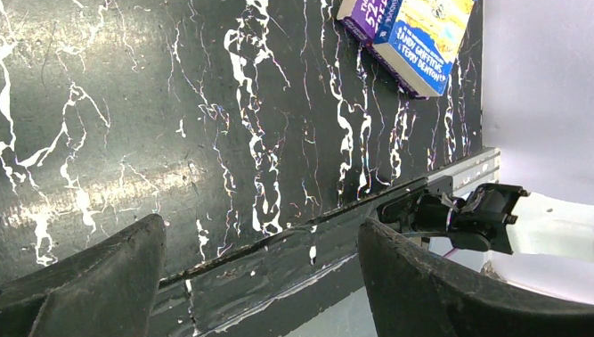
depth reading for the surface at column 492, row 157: 78.6 centimeters.
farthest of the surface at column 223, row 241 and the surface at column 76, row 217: The surface at column 223, row 241.
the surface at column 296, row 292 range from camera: 45.8 centimeters.
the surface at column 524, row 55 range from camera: 72.2 centimeters.
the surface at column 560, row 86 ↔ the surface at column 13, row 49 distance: 78.9 centimeters.
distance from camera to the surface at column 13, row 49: 24.6 centimeters.
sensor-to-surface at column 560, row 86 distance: 69.7 centimeters.
